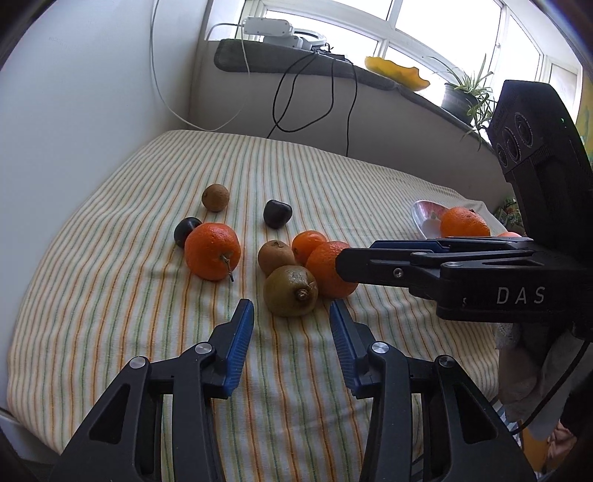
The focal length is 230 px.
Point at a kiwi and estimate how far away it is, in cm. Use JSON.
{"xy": [291, 291], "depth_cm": 12.3}
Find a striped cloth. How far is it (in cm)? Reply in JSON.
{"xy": [112, 293], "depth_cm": 11.4}
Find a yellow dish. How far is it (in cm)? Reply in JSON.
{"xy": [408, 76], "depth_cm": 38.0}
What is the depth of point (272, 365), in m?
0.111
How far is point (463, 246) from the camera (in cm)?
12.1
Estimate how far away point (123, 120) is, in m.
0.197
